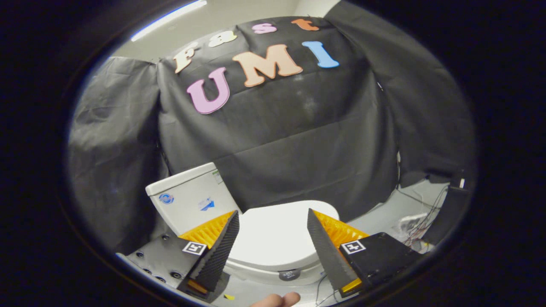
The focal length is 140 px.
(1) How far is pixel x=247, y=182 from where the picture was taken? Answer in centimeters.
Solution: 78.8 cm
(2) Depth ordering question: pixel x=351, y=101 in front of pixel x=214, y=200 relative to the camera?
Solution: no
(3) how far pixel x=297, y=149 from pixel x=337, y=76
Answer in centimeters.
Solution: 60.3 cm
(4) Give an estimate of the distance between pixel x=247, y=182 and pixel x=170, y=134. Answer in centimeters.
Solution: 65.6 cm
(5) Distance of pixel x=297, y=149 from the lens? Answer in centimeters.
Solution: 76.8 cm
